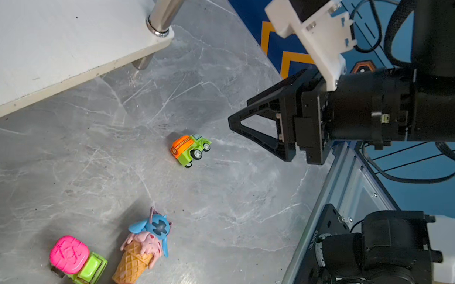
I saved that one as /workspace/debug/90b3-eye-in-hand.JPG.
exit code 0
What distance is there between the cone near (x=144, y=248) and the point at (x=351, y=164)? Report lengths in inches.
about 22.2 in
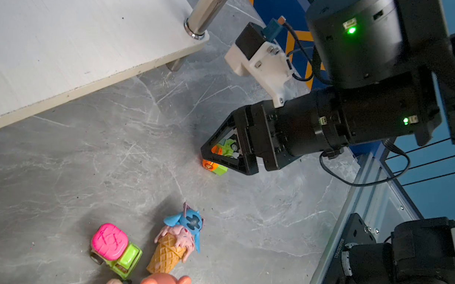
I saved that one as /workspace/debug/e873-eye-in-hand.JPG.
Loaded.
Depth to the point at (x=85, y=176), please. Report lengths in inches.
about 9.2 in
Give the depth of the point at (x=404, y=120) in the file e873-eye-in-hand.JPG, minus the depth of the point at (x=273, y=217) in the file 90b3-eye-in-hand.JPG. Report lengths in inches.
-7.5 in
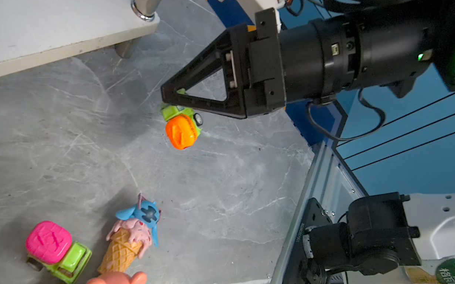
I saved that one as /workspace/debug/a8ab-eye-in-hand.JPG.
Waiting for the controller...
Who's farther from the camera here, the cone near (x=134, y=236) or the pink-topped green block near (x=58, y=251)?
the cone
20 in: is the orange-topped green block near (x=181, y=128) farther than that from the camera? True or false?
false
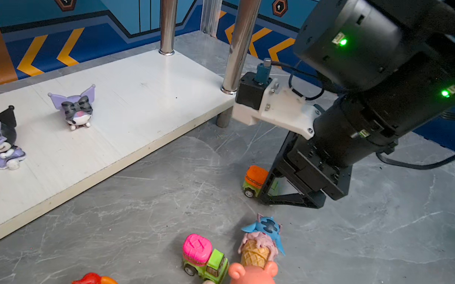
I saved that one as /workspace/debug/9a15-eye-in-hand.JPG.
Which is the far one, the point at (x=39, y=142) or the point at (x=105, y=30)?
the point at (x=105, y=30)
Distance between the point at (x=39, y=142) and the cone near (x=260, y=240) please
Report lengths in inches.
about 10.5 in
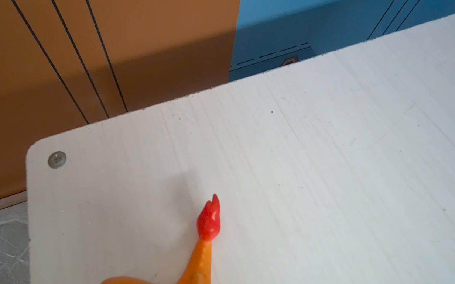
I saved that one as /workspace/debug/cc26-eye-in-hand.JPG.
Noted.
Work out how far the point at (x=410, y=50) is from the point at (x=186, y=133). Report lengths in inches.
about 7.3 in
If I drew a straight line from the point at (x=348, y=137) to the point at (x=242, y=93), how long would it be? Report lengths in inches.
about 2.9 in
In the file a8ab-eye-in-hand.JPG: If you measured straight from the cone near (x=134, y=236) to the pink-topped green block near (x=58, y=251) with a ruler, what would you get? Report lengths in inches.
about 2.4 in
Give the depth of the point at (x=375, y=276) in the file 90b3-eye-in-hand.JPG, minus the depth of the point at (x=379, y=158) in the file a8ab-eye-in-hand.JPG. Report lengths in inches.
-12.2 in
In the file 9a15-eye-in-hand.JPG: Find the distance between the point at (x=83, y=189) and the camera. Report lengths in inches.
about 9.3 in
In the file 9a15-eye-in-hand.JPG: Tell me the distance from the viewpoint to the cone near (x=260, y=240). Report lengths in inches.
about 10.5 in
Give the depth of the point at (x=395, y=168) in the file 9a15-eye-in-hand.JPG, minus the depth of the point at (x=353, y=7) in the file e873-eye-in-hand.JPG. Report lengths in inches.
11.9 in
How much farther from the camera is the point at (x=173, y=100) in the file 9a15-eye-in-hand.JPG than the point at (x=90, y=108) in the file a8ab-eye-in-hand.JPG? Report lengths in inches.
4.2 in
